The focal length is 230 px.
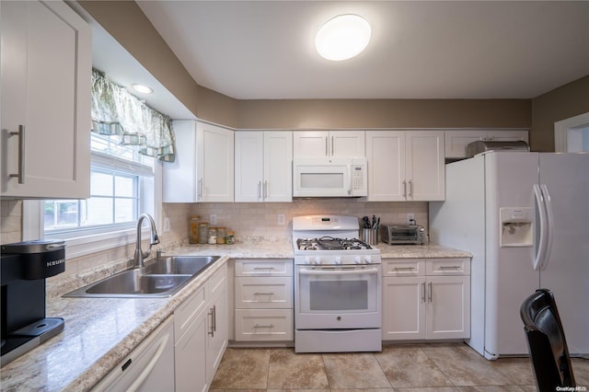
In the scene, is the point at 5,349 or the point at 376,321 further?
the point at 376,321

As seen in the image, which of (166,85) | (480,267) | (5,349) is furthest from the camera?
(480,267)

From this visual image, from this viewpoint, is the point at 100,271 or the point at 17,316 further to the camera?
the point at 100,271

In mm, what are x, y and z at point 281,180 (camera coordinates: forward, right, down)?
(2443, -141, -160)

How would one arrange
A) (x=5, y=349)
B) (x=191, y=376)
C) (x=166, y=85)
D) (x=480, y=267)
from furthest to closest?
1. (x=480, y=267)
2. (x=166, y=85)
3. (x=191, y=376)
4. (x=5, y=349)

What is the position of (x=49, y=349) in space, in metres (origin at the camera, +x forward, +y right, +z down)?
(0.72, -0.77, 0.48)

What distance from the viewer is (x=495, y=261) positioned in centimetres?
188

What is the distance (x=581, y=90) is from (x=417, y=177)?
59.6 inches

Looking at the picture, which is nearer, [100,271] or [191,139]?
[100,271]

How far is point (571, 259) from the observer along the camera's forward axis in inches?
73.3

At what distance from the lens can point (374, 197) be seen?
2447 mm

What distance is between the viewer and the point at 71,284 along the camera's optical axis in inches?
48.0

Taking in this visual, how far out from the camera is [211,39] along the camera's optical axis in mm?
1562

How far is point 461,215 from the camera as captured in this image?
2215mm

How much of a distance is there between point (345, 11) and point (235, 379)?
8.58ft

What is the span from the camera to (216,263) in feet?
5.85

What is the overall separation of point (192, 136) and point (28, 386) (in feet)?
6.42

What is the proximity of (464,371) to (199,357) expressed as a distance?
201cm

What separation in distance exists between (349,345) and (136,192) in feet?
7.47

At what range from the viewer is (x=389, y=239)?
97.3 inches

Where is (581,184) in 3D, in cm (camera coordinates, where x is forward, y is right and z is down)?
(187, 232, -9)

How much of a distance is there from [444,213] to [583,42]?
158 cm

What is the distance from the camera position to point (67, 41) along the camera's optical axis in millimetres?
882
